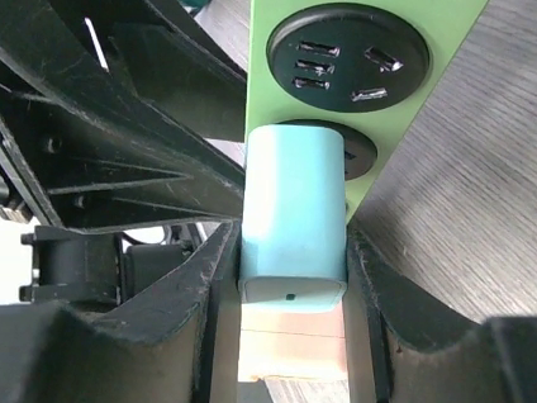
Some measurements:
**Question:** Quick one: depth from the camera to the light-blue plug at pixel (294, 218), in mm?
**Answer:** about 120 mm

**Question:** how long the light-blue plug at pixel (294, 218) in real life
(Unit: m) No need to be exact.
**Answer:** about 0.05 m

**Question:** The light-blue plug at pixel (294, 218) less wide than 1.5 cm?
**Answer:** nope

